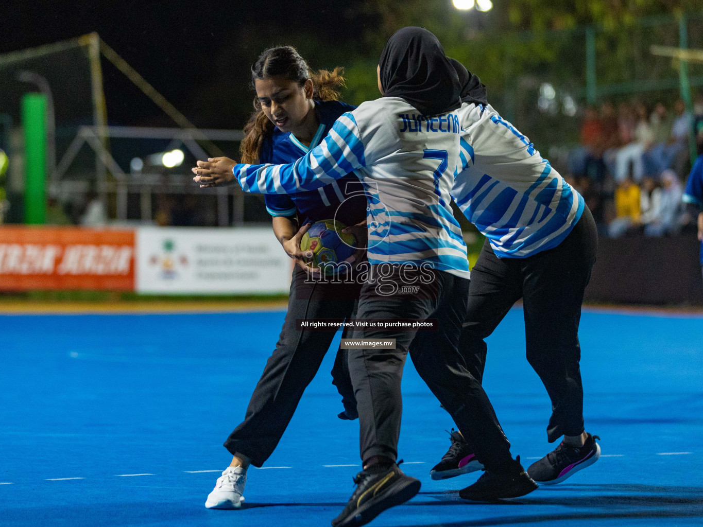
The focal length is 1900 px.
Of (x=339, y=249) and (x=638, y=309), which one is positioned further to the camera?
(x=638, y=309)

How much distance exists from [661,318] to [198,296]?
10899mm

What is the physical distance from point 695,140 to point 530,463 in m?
22.0

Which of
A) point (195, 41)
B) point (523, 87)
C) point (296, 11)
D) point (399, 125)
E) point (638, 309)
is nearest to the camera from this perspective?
point (399, 125)

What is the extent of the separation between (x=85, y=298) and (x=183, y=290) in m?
2.85

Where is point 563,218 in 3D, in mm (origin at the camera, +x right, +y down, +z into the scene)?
(939, -200, 8438)

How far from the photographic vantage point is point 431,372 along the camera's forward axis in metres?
7.73

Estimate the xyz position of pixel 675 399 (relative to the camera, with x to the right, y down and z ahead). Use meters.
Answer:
(2.34, 0.99, 13.76)

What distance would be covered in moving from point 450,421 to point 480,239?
93.0 ft

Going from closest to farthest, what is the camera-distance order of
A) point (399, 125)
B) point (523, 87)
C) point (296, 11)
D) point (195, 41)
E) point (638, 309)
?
point (399, 125)
point (638, 309)
point (523, 87)
point (195, 41)
point (296, 11)

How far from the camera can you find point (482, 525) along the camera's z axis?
7250 millimetres

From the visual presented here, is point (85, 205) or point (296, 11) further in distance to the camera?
point (296, 11)

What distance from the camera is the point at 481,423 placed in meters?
7.87

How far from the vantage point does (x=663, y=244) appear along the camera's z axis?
30087mm

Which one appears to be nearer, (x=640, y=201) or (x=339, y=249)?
(x=339, y=249)

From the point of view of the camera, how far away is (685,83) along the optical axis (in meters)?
33.6

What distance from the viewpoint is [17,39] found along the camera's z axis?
38.7 metres

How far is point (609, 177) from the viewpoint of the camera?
33683mm

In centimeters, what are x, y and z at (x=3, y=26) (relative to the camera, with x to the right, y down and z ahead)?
(-504, -343, 2760)

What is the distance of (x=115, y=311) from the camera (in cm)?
3170

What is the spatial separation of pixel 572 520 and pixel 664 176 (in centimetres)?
2436

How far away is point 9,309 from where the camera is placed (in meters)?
31.8

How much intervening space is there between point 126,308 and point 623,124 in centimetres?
945
